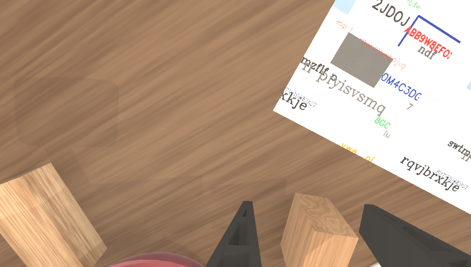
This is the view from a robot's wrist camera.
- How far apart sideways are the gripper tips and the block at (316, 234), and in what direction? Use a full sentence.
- The off-center distance of the block at (316, 234) from the gripper centerline is 1.0 centimetres to the right.
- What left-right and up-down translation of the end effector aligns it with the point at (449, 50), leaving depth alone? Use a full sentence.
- Aligning the claw with the point at (449, 50) in the gripper frame takes 10.0 centimetres to the right and 8.7 centimetres up.
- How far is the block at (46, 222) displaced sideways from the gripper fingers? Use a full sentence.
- The sideways correction needed to align the end effector with the block at (46, 222) is 16.8 centimetres to the left.
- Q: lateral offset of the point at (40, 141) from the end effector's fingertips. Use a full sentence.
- Lining my fingers up with the point at (40, 141) takes a sideways move of 18.2 centimetres to the left.
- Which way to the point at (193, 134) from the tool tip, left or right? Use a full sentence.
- To bring the tool in line with the point at (193, 134), nudge it left.
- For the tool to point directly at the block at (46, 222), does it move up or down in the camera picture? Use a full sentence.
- To point right at the block at (46, 222), the image-frame shift for the gripper is down.
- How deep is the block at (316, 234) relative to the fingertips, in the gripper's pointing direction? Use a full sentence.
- The along-axis distance from the fingertips to the block at (316, 234) works out to 0.8 centimetres.
